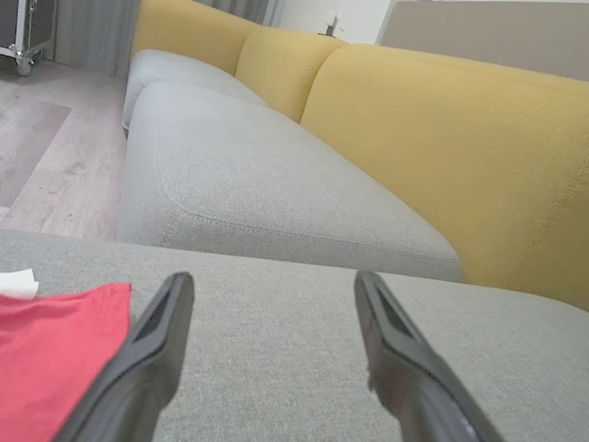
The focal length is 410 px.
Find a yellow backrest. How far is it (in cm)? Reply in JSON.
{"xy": [535, 160], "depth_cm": 68.8}
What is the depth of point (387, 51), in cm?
121.9
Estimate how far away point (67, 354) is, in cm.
19.6
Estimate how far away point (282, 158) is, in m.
0.786
